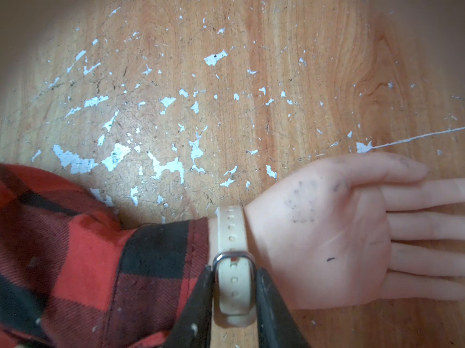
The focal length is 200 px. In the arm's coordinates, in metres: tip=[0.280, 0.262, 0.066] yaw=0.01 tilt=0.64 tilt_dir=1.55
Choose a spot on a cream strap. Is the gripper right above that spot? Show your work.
Cream strap: at (233, 262)
Where the gripper would land: (235, 281)
Offset right in the image ≈ -0.002 m
Offset up in the image ≈ 0.011 m
Image right, in the arm's axes = (cos(yaw), sin(yaw)) = (cos(0.01), sin(0.01)) = (1.000, 0.010)
Image up, in the arm's axes = (-sin(yaw), cos(yaw)) = (-0.010, 1.000)
Move = offset right · image right + offset up · image up = -0.002 · (1.000, 0.010) + 0.011 · (-0.010, 1.000) = (-0.002, 0.011) m
New position = tip + move = (0.280, 0.262) + (-0.002, 0.011) = (0.278, 0.273) m
Length of the move = √((-0.002)² + 0.011²) = 0.011 m
Lined up (within 0.02 m)? 0.011 < 0.02, so yes
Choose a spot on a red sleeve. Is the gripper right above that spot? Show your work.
Red sleeve: at (72, 282)
Where the gripper would land: (235, 281)
Offset right in the image ≈ -0.075 m
Offset up in the image ≈ 0.001 m
Image right, in the arm's axes = (cos(yaw), sin(yaw)) = (cos(0.01), sin(0.01)) = (1.000, 0.010)
Image up, in the arm's axes = (-sin(yaw), cos(yaw)) = (-0.010, 1.000)
Move = offset right · image right + offset up · image up = -0.075 · (1.000, 0.010) + 0.001 · (-0.010, 1.000) = (-0.075, 0.000) m
New position = tip + move = (0.280, 0.262) + (-0.075, 0.000) = (0.205, 0.262) m
Length of the move = √((-0.075)² + 0.000²) = 0.075 m
Lined up (within 0.02 m)? 0.075 ≥ 0.02, so no
